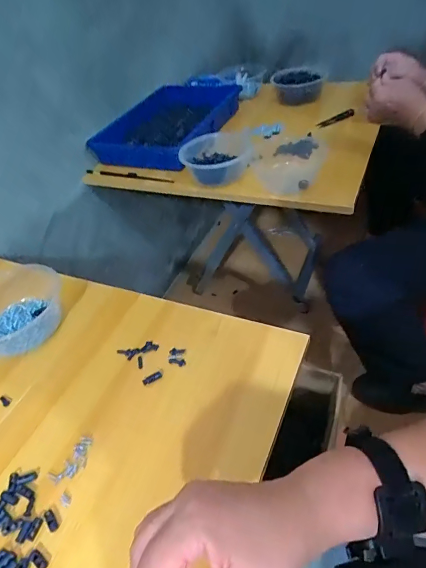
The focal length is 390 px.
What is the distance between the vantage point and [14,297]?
0.572 metres

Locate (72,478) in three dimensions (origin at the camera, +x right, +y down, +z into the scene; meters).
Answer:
(-0.138, 0.191, 0.380)

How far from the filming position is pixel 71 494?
1.217ft

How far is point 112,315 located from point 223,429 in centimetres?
22.0

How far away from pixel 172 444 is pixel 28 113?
1.955 feet

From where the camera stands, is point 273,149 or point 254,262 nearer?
point 273,149

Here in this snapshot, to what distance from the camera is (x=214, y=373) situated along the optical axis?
44.1 cm

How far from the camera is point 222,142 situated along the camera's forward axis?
718mm

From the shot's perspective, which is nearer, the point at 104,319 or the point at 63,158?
the point at 104,319

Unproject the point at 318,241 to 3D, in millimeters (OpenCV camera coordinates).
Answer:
(293, -118, 1081)

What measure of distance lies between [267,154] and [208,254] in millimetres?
456

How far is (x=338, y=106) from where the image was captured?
901 mm

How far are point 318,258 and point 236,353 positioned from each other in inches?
27.06

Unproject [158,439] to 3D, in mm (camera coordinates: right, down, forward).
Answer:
(-57, 162, 404)

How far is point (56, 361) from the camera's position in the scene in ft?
1.603

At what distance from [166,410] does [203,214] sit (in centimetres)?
72.4

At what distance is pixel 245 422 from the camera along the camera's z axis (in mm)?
402

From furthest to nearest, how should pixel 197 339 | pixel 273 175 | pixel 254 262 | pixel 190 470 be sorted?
1. pixel 254 262
2. pixel 273 175
3. pixel 197 339
4. pixel 190 470

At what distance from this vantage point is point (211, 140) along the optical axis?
0.714 m

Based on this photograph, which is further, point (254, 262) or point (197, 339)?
point (254, 262)

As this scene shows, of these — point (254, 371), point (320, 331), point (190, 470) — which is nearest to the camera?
point (190, 470)

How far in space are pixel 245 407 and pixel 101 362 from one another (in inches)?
7.43

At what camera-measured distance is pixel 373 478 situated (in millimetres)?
250
